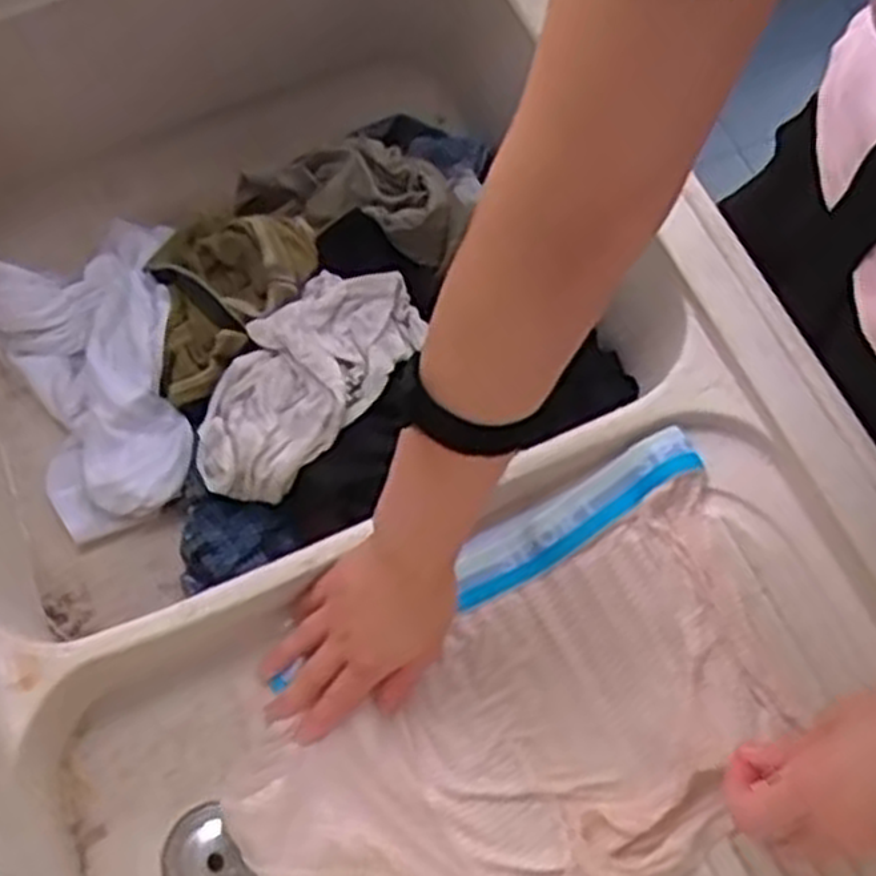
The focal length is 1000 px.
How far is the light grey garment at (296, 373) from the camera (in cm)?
71.0
